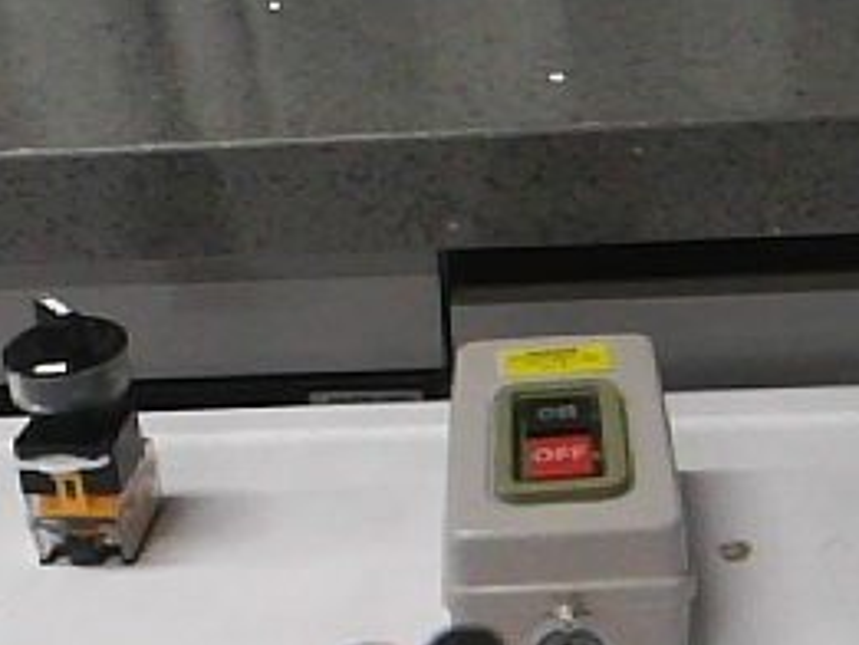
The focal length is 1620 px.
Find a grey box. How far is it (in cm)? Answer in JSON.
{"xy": [571, 508], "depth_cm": 38.2}
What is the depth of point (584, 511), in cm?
38.2
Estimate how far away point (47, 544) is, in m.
0.464
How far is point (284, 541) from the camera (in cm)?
47.1
